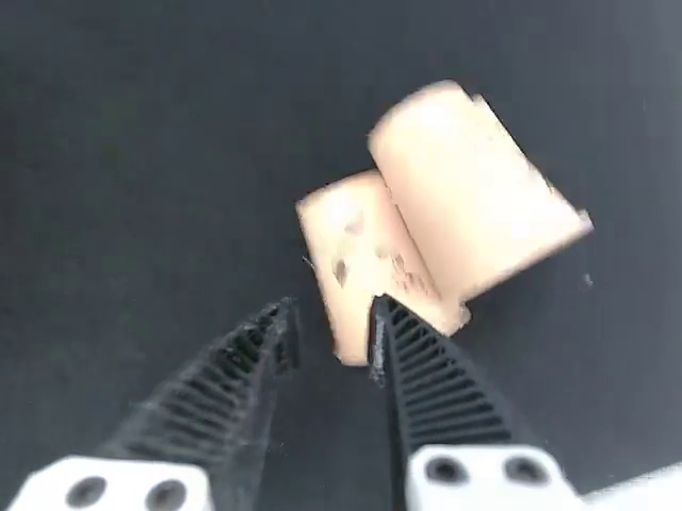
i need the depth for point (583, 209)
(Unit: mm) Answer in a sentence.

Seen from the camera, point (583, 209) lies at a depth of 363 millimeters.

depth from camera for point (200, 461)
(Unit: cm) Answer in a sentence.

The range from the camera to point (200, 461) is 8.2 centimeters.

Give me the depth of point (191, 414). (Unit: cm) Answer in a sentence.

The camera is separated from point (191, 414) by 9.3 centimeters.

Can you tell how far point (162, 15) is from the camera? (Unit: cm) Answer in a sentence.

Point (162, 15) has a depth from the camera of 25.9 centimeters.

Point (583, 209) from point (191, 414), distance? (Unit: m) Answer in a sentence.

Going straight from point (583, 209) to point (191, 414) covers 0.349 meters.

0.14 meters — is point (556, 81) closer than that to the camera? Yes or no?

no

